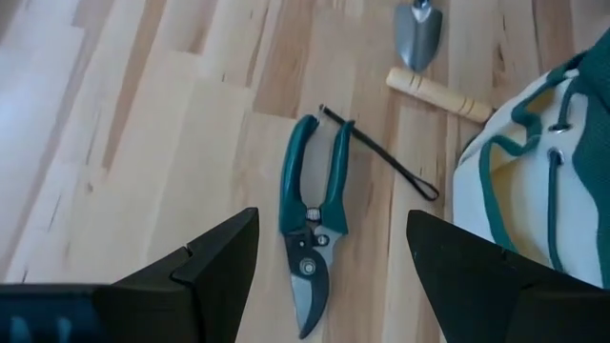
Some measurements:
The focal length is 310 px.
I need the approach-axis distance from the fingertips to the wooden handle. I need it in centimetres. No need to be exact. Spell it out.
eighteen centimetres

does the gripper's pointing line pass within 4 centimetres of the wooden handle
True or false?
false

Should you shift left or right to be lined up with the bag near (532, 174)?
right

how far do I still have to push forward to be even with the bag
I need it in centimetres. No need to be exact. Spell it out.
five centimetres

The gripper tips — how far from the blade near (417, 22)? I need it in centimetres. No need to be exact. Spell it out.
twenty-seven centimetres

